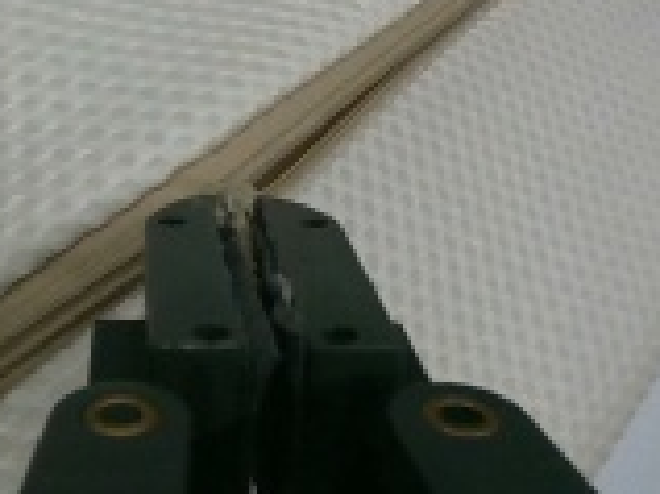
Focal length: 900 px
pixel 379,371 depth estimate = 79 millimeters
pixel 151,105 depth estimate = 160 millimeters
pixel 367,425 depth estimate = 78 millimeters
pixel 608,388 depth estimate = 193 millimeters
pixel 110,292 depth estimate = 132 millimeters
pixel 213,450 depth estimate = 79 millimeters
